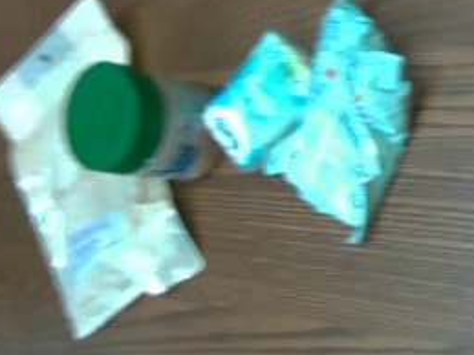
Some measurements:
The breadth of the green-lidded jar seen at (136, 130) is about 83 millimeters.
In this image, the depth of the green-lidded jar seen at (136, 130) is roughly 337 millimeters.
